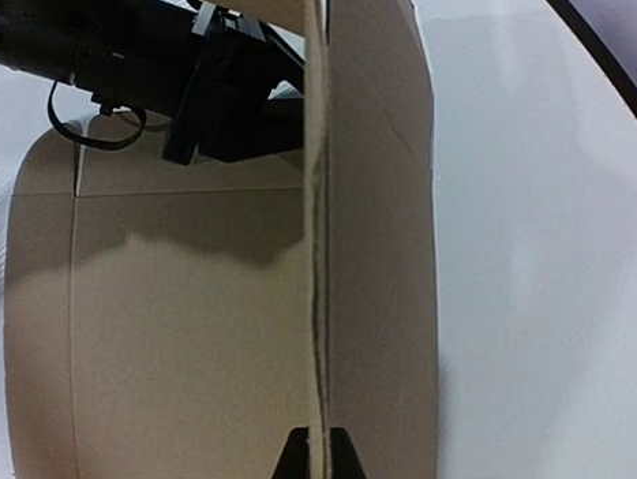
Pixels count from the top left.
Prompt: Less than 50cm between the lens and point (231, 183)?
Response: yes

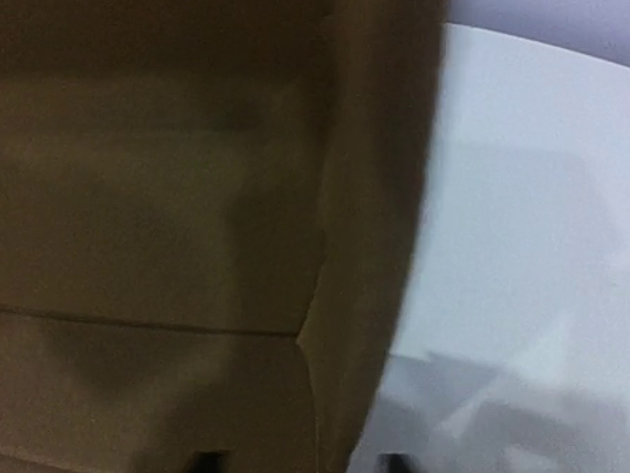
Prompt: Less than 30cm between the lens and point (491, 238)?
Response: yes

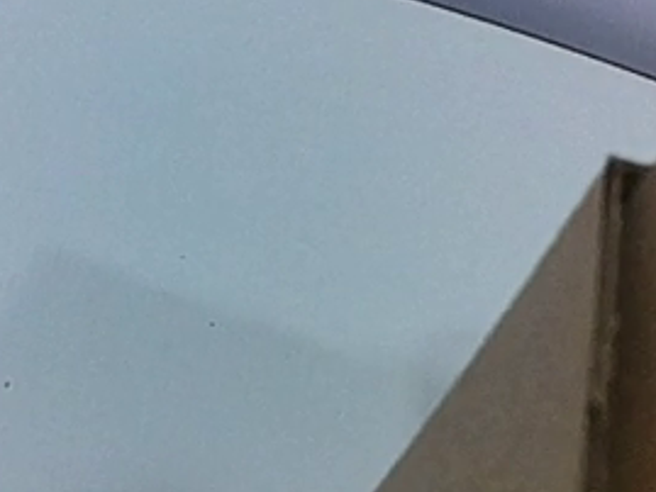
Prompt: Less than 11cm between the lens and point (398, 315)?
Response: no

